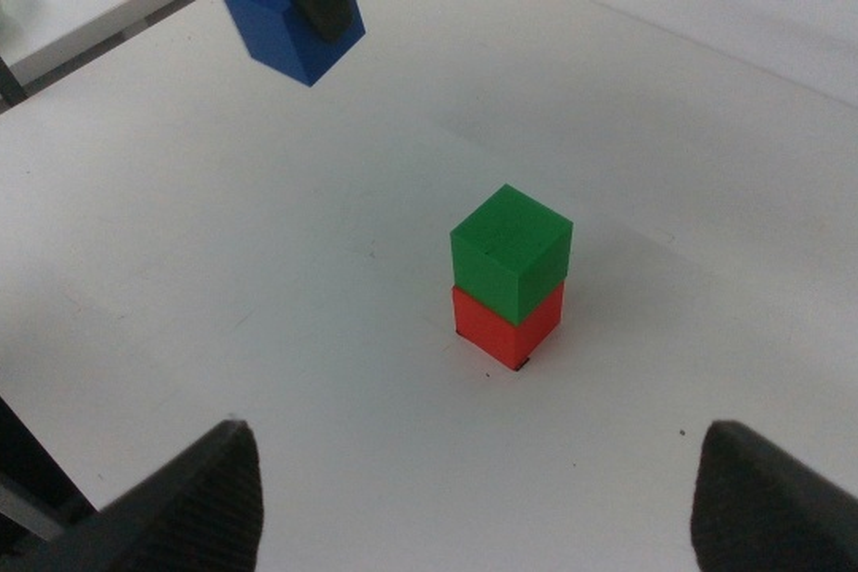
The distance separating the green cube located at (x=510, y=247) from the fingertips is 11.0 in.
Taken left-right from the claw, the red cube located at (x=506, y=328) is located 1.3 in to the right.
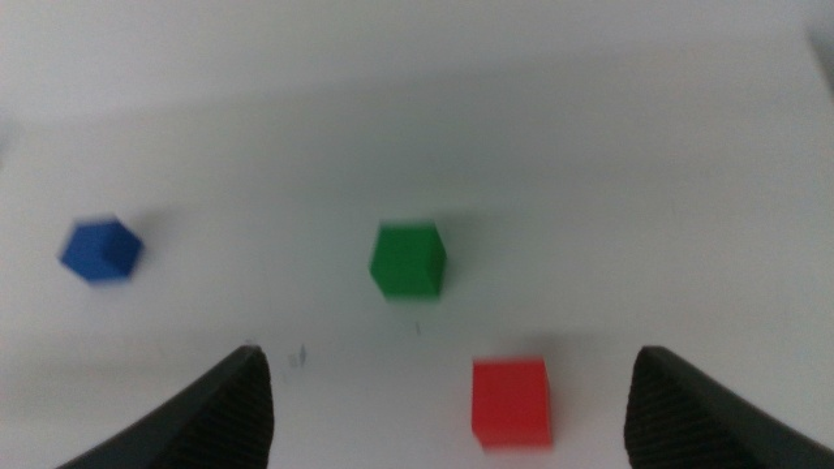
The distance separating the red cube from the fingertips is 11.6 in.
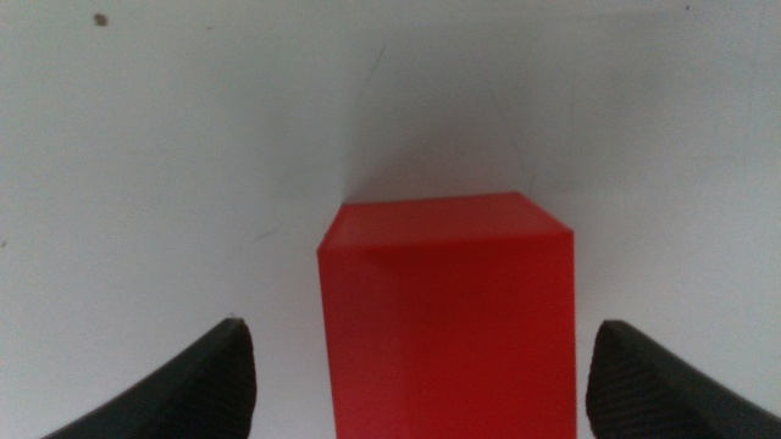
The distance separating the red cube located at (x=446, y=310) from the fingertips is 0.6 in.
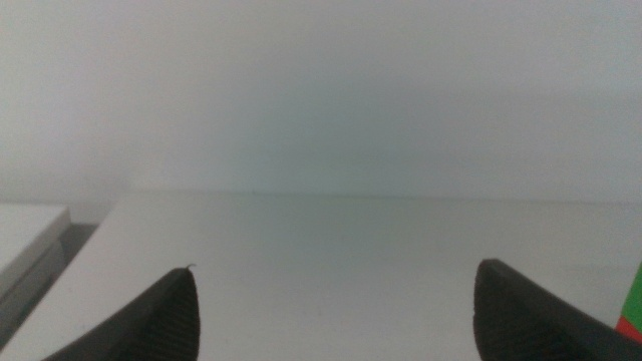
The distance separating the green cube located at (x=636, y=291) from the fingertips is 12.5 in.
